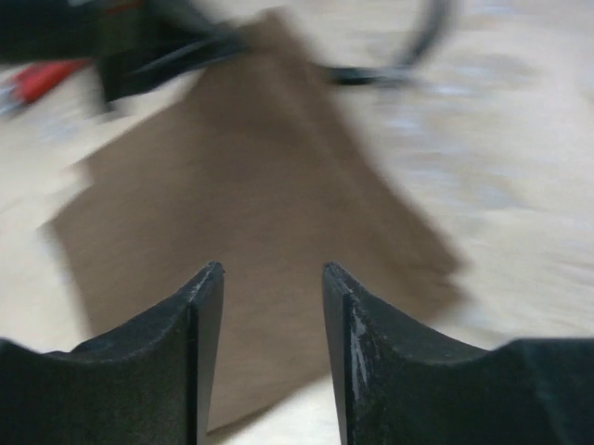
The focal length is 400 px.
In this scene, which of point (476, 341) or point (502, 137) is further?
point (502, 137)

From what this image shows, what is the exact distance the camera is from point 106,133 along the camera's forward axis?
35.1 centimetres

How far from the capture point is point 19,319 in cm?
33.0

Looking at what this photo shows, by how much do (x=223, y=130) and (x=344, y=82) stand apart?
10.0 cm

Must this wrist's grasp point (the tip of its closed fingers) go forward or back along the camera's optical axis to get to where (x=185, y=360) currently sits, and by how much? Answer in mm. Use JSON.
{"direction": "back", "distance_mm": 62}

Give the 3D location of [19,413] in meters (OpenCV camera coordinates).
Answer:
(-0.027, 0.018, 0.037)

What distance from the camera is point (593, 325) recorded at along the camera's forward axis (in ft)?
0.758

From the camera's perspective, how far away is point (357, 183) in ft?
0.928

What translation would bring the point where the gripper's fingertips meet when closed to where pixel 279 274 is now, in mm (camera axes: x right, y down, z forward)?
(-3, 19, 133)

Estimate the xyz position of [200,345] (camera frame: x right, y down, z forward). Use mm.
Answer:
(-25, 32, 102)

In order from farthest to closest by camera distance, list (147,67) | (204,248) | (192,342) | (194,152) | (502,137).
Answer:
1. (194,152)
2. (204,248)
3. (502,137)
4. (147,67)
5. (192,342)

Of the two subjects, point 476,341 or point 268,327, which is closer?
point 476,341

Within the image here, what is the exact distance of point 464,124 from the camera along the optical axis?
0.901 ft

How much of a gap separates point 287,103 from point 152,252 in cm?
15.5

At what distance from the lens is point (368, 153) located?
0.287m

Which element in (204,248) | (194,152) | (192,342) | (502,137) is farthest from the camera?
(194,152)

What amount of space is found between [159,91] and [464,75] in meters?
0.244

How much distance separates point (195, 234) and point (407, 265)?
0.510 ft

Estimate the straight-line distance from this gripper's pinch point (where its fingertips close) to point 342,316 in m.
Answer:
0.045

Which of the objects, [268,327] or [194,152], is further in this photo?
[194,152]

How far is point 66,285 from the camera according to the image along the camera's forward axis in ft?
1.067

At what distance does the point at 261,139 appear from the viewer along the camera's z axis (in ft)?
1.001

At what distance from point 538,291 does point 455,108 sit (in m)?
0.128

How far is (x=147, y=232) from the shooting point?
0.315 m

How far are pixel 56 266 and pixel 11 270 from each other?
51mm

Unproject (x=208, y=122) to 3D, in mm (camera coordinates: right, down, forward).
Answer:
(-72, -80, 323)

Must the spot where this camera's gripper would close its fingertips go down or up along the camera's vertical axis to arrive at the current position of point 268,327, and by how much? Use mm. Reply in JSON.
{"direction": "down", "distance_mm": 54}
